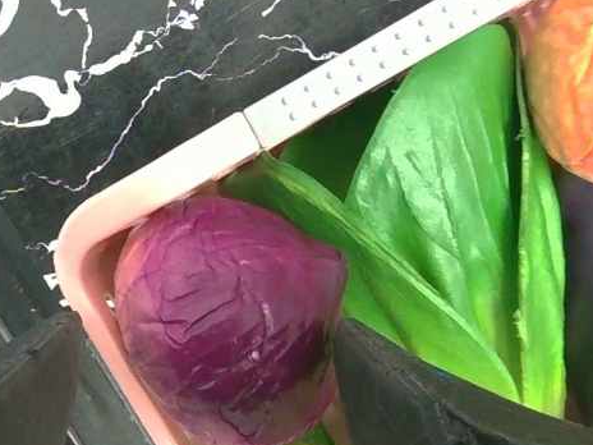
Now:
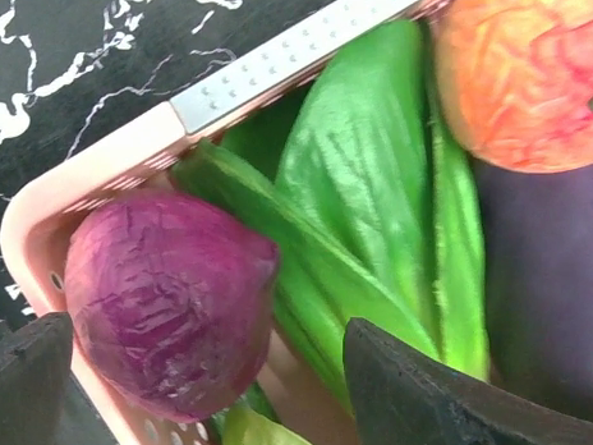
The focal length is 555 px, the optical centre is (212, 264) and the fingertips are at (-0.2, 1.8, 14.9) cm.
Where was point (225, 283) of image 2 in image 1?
[290, 301]
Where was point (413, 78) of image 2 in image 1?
[500, 90]
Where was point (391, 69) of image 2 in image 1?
[477, 81]
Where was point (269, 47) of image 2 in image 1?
[355, 53]
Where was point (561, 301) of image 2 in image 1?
out of view
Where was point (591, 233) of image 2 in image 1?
out of view
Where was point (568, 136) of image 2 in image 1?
out of view
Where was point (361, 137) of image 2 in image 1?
[441, 156]
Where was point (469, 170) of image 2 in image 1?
[553, 187]
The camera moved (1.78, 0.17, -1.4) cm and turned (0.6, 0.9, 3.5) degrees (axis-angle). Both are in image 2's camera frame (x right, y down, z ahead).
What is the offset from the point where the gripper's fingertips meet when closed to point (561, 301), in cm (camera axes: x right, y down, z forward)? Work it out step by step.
In image 1: out of view, so can't triangulate
Depth by eye: about 18.5 cm
Right of the camera: about 11.8 cm
Down from the camera: about 1.2 cm
Offset = (right, down, depth) - fingertips = (11.8, 1.2, 18.5) - (-0.2, 1.8, 14.9) = (12.0, -0.6, 3.6) cm
Between the fingers? no
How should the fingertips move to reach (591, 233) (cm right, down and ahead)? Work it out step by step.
In image 1: out of view, so can't triangulate
Depth by eye: about 18.1 cm
Right of the camera = (x - centre x) * depth / focal length = (591 - 212) * 18.1 / 555 = 12.4 cm
Down from the camera = (y - centre y) * depth / focal length = (233 - 264) * 18.1 / 555 = -1.0 cm
Offset = (right, down, depth) - fingertips = (12.4, -1.0, 18.1) - (-0.2, 1.8, 14.9) = (12.6, -2.8, 3.2) cm
Between the fingers? no
